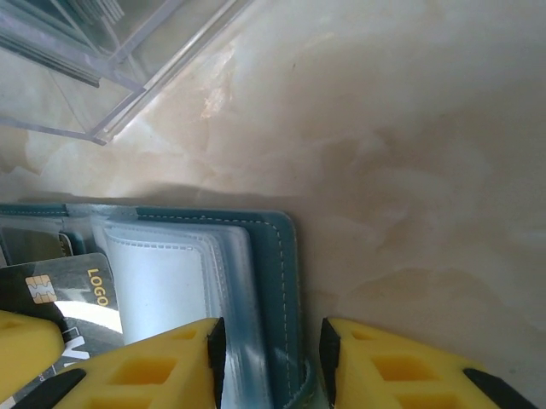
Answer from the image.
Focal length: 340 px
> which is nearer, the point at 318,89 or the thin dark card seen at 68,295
the point at 318,89
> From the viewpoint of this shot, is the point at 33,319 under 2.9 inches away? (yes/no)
no
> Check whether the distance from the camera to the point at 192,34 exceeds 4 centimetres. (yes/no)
yes
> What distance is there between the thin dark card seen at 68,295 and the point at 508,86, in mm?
about 142 millimetres
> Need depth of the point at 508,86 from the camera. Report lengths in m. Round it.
about 0.06 metres
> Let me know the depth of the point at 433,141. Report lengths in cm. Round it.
about 7 centimetres
